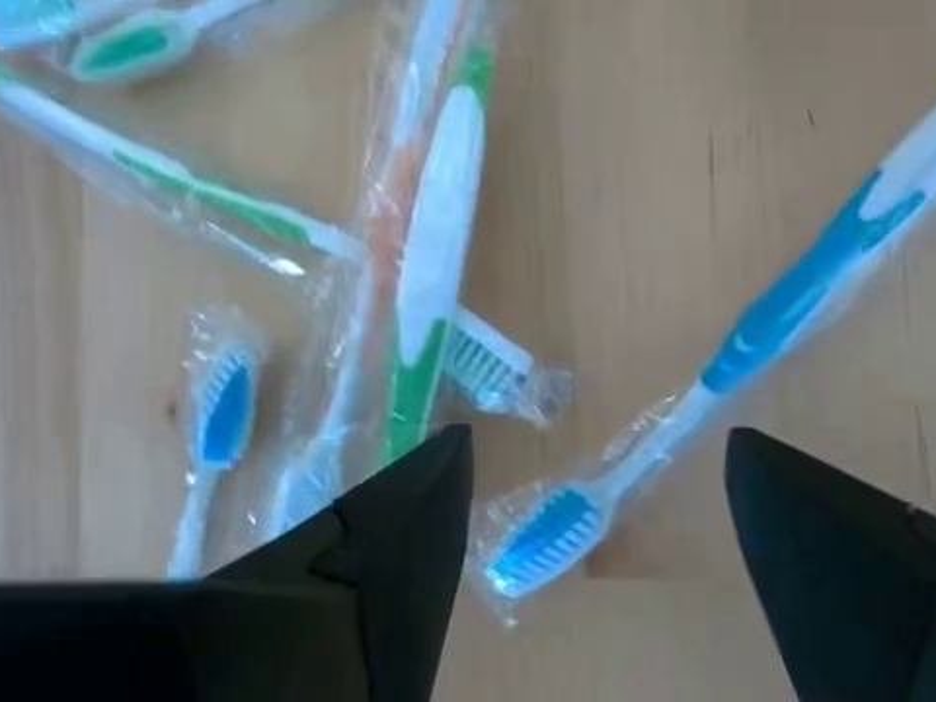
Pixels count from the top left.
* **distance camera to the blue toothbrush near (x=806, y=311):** 14.1 cm
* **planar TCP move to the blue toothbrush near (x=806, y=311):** Right 4.7 cm and up 1.4 cm
